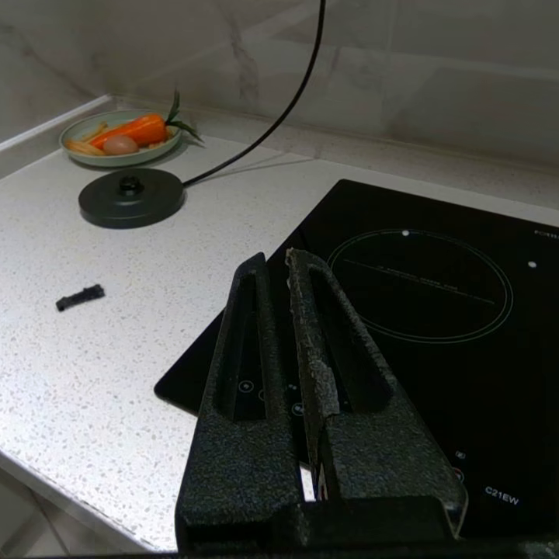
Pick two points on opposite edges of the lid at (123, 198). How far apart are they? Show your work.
Real span ≈ 13.8 cm
Opposite edges: (79, 204), (183, 191)
Span in the image = √((183 − 79)² + (204 − 191)²) = 105 px
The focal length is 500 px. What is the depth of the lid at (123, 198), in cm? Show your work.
Depth = focal length × real span / span in the image = 500 × 13.8 / 105 = 65.7 cm
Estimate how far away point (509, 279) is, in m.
0.519
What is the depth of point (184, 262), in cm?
57.0
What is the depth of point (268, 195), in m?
0.683
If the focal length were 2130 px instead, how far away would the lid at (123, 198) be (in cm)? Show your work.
Depth = focal length × real span / span in the image = 2130 × 13.8 / 105 = 279.9 cm
